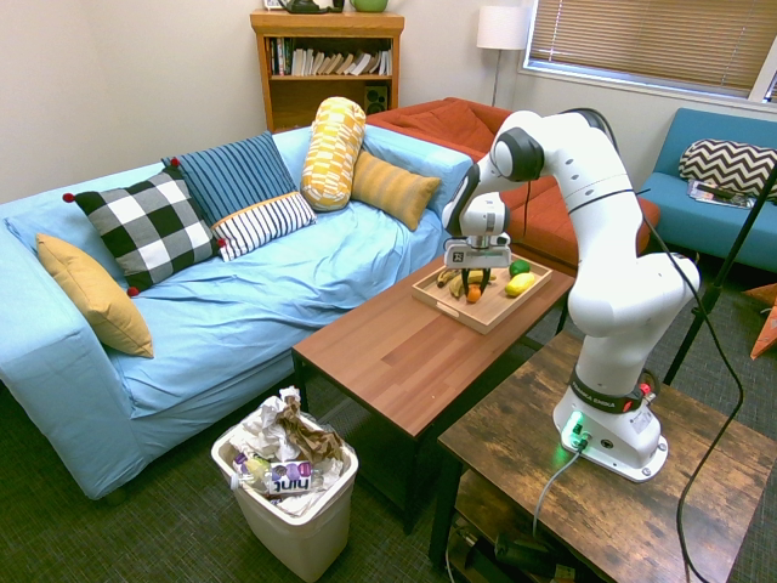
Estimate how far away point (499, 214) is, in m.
1.273
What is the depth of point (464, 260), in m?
1.443
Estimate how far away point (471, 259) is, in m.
1.443
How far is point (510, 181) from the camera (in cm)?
109.7
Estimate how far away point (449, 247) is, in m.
1.426
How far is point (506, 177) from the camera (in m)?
1.091
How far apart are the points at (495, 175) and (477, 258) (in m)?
0.378
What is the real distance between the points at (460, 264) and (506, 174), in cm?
41.0
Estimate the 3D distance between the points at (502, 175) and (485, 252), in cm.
37.6
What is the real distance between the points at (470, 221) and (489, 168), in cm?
18.6
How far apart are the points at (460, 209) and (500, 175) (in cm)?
15.8
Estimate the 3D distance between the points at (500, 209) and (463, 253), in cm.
20.5
